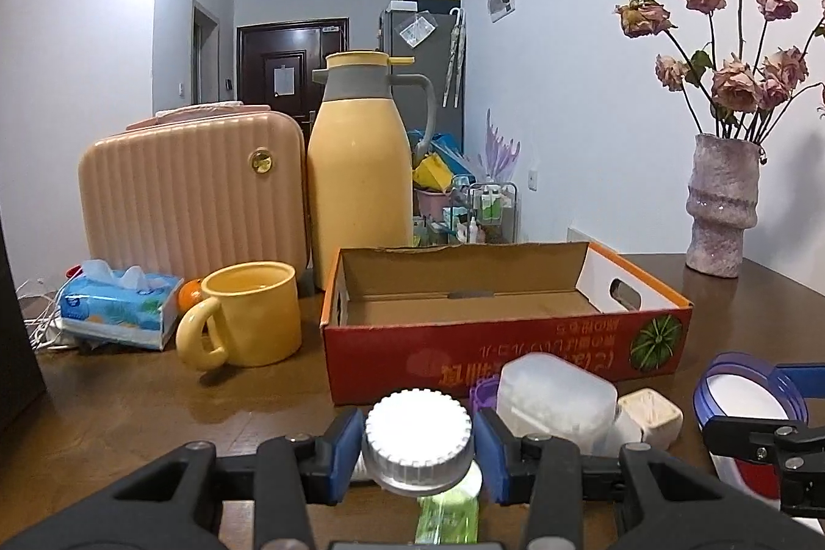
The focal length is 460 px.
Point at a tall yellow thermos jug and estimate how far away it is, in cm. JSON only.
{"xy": [359, 156], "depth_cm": 52.3}
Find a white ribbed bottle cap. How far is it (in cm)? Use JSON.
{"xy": [416, 448], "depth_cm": 13.8}
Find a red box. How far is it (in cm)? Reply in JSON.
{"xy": [457, 335], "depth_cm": 33.7}
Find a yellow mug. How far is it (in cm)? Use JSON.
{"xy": [250, 307], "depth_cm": 38.7}
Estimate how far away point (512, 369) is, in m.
0.250
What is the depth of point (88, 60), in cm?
191.0
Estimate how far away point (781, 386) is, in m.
0.186
